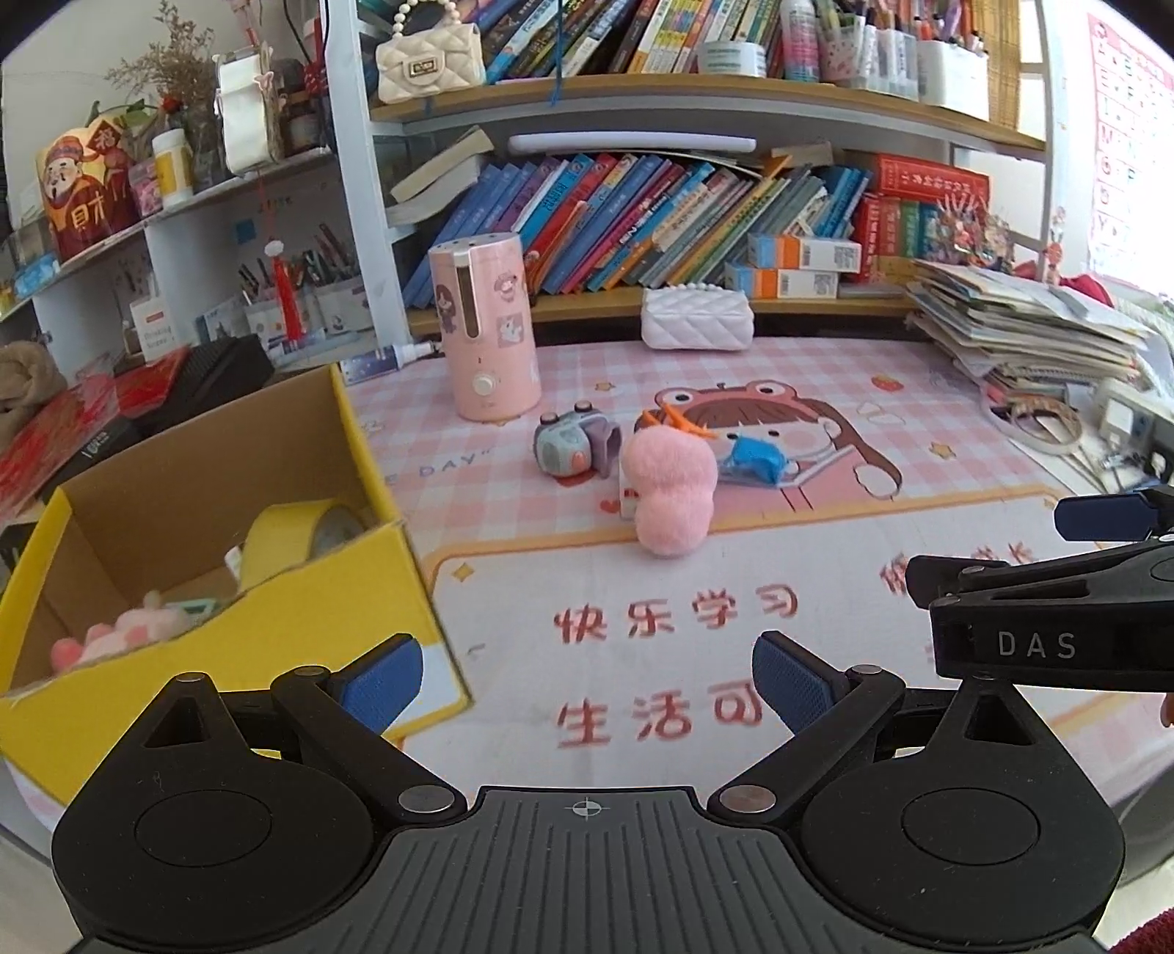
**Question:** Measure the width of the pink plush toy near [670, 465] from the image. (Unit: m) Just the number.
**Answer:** 0.049

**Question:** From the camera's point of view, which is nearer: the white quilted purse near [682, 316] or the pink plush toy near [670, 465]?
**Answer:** pink plush toy

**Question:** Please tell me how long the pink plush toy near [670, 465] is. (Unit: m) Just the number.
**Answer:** 0.078

